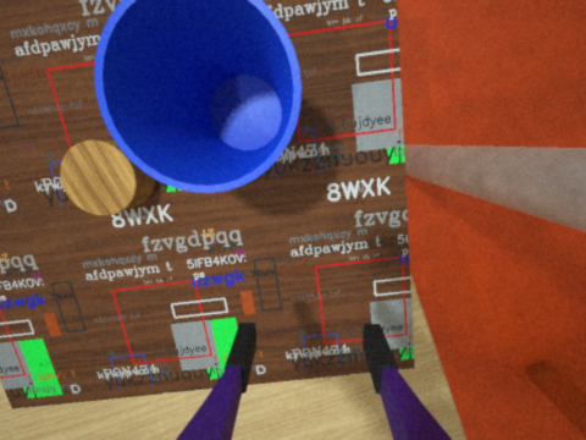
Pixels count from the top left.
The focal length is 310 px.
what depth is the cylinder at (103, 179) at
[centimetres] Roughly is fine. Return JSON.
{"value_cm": 21}
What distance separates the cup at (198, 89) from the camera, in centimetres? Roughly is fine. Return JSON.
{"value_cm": 19}
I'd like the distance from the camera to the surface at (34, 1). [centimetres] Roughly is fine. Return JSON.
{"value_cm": 21}
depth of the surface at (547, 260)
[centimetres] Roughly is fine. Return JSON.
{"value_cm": 109}
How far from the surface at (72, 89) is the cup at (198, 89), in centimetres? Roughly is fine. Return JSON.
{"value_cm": 10}
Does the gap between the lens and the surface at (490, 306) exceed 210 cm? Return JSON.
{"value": false}
